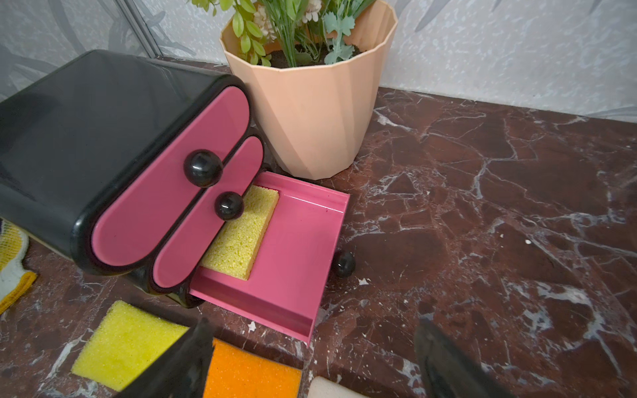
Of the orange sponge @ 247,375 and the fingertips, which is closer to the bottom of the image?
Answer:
the orange sponge @ 247,375
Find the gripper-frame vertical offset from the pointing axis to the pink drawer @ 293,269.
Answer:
down: 11.1cm
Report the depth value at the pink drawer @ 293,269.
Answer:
28.4cm
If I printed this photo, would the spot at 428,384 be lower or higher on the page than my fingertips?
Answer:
lower
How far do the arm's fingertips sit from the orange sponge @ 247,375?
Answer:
18.1cm
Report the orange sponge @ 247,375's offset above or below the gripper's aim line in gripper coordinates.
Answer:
down: 15.7cm
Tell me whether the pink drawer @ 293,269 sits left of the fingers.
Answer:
yes
